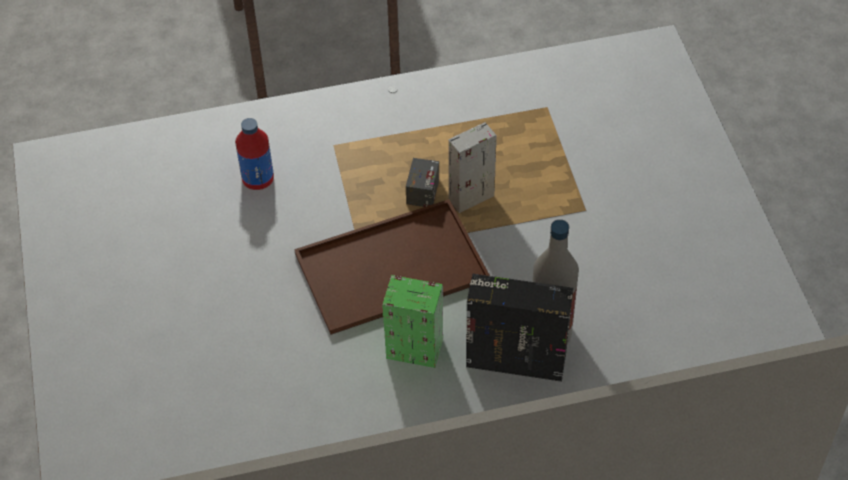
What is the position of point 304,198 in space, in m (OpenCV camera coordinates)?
(-0.227, -0.079, 2.814)

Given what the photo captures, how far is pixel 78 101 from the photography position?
412.9 cm

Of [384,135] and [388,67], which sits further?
[388,67]

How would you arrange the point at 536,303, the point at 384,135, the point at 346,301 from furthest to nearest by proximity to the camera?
the point at 384,135 → the point at 346,301 → the point at 536,303

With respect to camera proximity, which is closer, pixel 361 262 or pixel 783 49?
pixel 361 262

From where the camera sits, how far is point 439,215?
277.7 centimetres

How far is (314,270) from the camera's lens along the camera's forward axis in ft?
8.871

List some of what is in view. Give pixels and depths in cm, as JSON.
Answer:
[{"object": "box", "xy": [422, 182], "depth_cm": 276.1}]

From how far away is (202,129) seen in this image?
2926mm

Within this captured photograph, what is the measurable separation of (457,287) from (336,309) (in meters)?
0.220

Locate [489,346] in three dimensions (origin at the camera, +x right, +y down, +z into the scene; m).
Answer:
(0.111, 0.180, 2.510)

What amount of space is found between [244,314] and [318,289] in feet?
0.460

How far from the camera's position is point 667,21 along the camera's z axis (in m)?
4.285

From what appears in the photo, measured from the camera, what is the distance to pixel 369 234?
9.031 feet

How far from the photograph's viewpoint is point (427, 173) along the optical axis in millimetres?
2774

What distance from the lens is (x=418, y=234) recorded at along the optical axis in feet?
9.025

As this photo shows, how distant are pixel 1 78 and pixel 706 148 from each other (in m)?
2.199

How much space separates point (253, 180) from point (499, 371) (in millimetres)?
616
